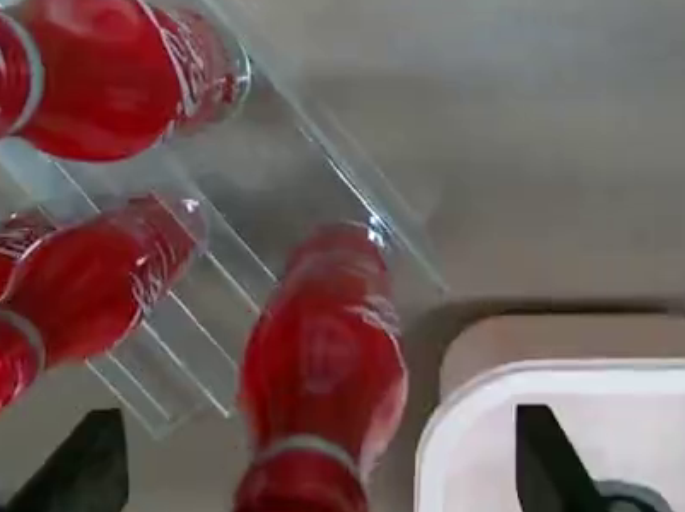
Find the distance between the Coca-Cola bottle seen at (318, 400) and the camera.
A: 29.7 centimetres
B: 15.8 centimetres
B
Before grasping the Coca-Cola bottle seen at (318, 400), what lateral and vertical alignment move is needed?
0.2 centimetres to the left, 0.1 centimetres up
